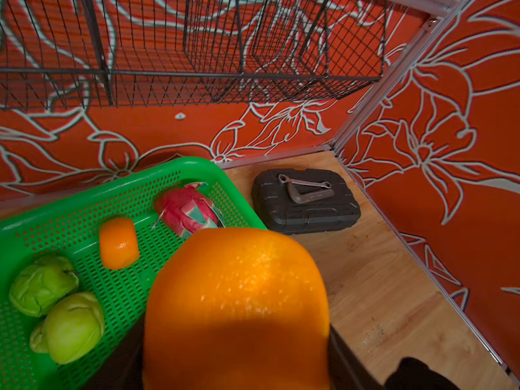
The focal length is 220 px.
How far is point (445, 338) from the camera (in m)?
0.46
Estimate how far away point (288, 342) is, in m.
0.07
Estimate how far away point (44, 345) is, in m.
0.27
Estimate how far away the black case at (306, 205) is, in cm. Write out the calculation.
True size: about 14.4 cm
Endpoints: (306, 169), (306, 232)
Size in pixels = 232 - 169 = 63 px
Depth = focal length * true size / size in pixels = 220 * 14.4 / 63 = 50.3 cm
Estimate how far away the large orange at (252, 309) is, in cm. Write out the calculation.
True size: about 6.7 cm
Endpoints: (147, 309), (328, 309)
Size in pixels = 328 - 147 = 181 px
Depth = focal length * true size / size in pixels = 220 * 6.7 / 181 = 8.1 cm
